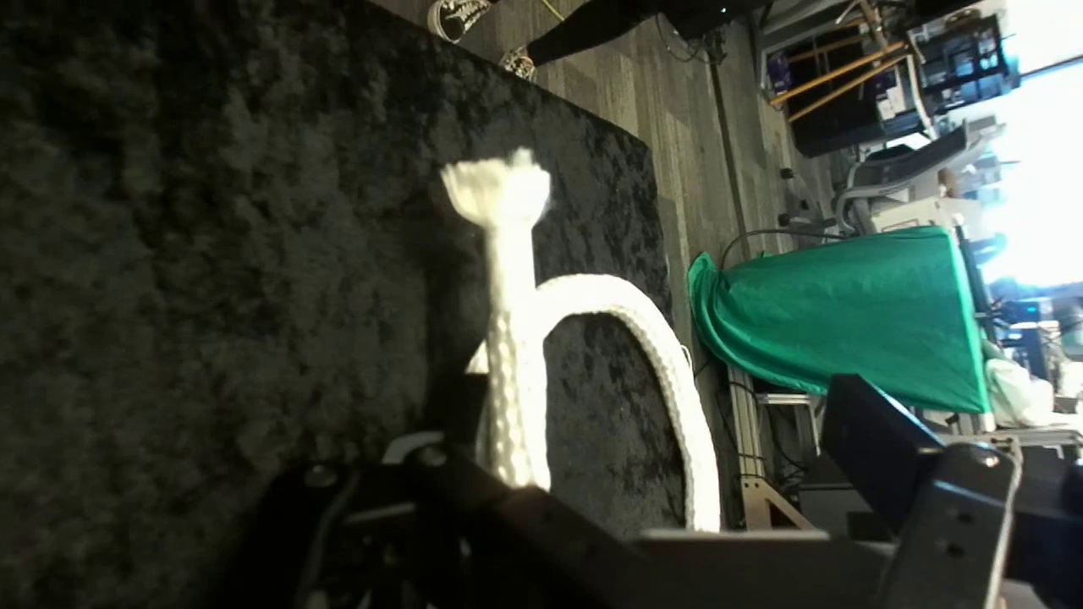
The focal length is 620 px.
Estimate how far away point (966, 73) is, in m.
3.331
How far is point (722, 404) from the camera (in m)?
2.239
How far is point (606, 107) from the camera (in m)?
1.868
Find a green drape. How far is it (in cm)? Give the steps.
Position in the image: (847, 313)
Edges: (709, 349), (974, 317)
Apparent size = √((974 − 709)² + (349 − 317)²) = 267 px
Actual size ≈ 75.2 cm
Depth = focal length × actual size ÷ apparent size = 620 × 75.2 ÷ 267 = 174.6 cm
